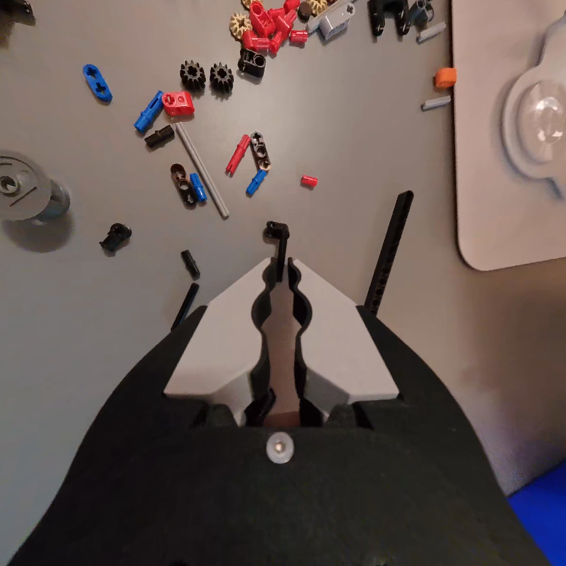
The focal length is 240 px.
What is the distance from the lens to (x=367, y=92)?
16.3 cm

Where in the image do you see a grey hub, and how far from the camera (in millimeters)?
(23, 186), 103 millimeters

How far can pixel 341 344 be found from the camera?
0.078 meters

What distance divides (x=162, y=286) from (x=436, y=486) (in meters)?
0.144

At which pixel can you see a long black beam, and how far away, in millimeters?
(389,251), 169 millimeters

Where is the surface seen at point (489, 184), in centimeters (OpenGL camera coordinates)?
(16.7, 7.9, -19.3)

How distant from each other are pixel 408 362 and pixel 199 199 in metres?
0.130

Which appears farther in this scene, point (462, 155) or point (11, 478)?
point (462, 155)

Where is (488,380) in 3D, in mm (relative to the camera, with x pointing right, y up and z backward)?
(186, -89, -216)

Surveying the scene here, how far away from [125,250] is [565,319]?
1.264ft

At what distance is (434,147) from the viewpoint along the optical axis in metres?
0.181

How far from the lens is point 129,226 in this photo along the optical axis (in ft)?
0.438

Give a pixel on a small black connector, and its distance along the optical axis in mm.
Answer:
(277, 230), 149 mm

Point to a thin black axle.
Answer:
(281, 254)

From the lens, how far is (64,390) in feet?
0.433

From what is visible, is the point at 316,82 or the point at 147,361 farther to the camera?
the point at 316,82

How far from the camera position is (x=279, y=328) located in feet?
0.531

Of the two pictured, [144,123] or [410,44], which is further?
[410,44]

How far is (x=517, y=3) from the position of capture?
18.3cm

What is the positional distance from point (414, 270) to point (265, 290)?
0.453 ft

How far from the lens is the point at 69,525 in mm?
42
